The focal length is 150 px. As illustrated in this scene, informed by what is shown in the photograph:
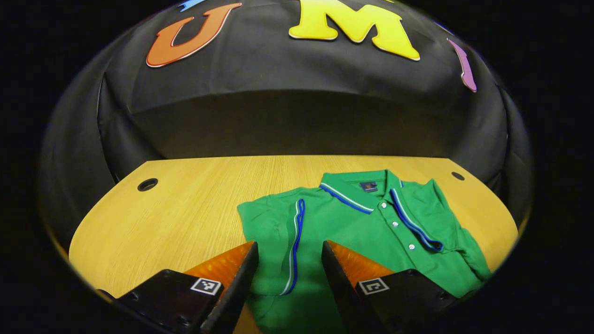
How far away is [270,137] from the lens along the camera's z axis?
0.31m

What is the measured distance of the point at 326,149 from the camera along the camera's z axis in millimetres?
333

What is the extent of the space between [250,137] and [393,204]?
31.0cm

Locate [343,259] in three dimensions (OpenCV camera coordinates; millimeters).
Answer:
(38, 86, 98)

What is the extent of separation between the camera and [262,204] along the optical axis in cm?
21.3

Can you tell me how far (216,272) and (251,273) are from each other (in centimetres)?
4.0

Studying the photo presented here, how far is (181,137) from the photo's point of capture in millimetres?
283

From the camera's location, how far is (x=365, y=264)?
0.09 meters

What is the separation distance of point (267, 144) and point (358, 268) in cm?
29.9

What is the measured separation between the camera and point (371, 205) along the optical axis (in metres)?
0.20

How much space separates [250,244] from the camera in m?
0.13

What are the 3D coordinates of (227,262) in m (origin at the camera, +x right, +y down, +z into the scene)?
(-0.054, 0.084, 0.085)

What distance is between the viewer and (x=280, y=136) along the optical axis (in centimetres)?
31.0

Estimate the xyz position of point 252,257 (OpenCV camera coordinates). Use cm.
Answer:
(-4.0, 9.1, 10.8)

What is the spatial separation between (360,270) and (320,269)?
60 millimetres

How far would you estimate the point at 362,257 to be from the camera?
0.319ft
